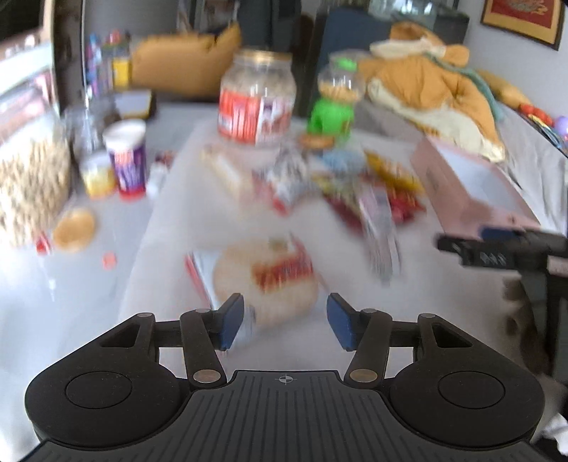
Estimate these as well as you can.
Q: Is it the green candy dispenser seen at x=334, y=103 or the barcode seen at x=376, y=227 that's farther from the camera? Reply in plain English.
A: Looks like the green candy dispenser.
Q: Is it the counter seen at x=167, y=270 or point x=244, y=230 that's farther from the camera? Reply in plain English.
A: Looks like point x=244, y=230.
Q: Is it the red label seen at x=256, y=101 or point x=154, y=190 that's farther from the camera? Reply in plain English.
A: Looks like point x=154, y=190.
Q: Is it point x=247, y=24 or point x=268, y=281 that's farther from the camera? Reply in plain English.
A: Looks like point x=247, y=24.
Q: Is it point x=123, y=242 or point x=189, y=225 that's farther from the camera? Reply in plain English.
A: Looks like point x=123, y=242.
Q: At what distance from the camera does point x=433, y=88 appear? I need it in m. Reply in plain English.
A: The camera is 0.839 metres from point x=433, y=88.
